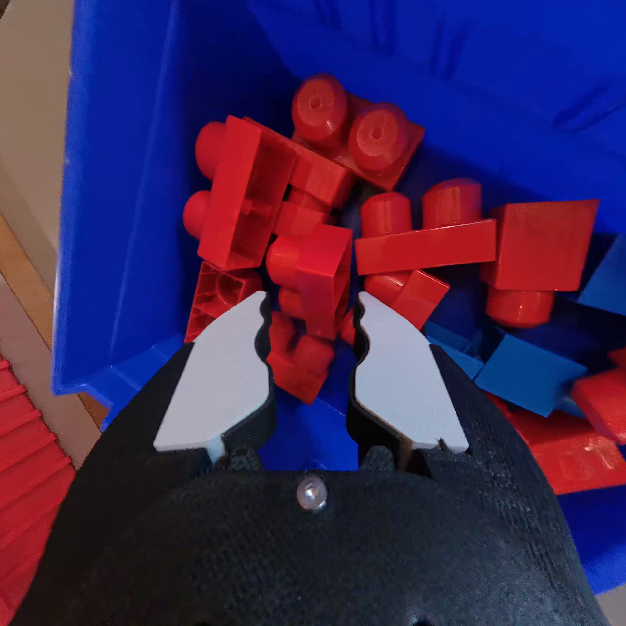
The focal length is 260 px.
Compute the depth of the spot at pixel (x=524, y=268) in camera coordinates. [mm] 118 millimeters
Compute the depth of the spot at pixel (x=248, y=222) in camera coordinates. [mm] 135 millimeters
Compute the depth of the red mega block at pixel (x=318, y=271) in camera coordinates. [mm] 117 millimeters
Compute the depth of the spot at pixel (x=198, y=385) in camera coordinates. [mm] 76 millimeters
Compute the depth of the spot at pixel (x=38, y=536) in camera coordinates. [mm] 269 millimeters
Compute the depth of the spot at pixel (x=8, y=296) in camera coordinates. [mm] 261 millimeters
